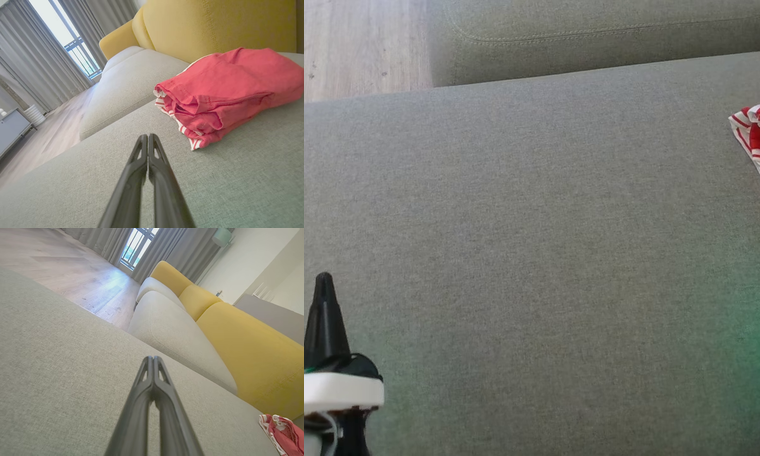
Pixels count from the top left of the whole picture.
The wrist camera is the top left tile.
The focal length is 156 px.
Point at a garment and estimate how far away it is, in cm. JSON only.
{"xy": [228, 91], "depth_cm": 19.3}
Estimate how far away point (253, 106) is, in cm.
19.1
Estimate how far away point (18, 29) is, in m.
2.905
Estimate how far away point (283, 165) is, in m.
0.149
